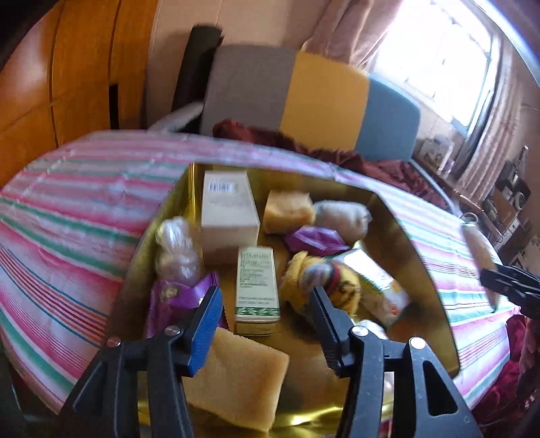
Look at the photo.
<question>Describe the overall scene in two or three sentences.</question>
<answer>A brown open bin holding assorted items, including small cartons, purple objects and a yellow soft item, sits on a bed with a striped and floral cover. Black gripper fingers reach in from the bottom of the view. Behind the bed are a padded headboard in several colours, wooden panelling and a bright window with curtains.</answer>
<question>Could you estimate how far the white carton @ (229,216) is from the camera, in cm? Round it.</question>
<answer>18 centimeters</answer>
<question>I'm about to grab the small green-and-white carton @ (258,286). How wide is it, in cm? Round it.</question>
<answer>3 centimeters</answer>
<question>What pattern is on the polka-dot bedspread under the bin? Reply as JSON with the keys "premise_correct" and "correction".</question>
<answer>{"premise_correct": false, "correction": "The bedspread has multicoloured stripes and a floral print, not polka dots."}</answer>
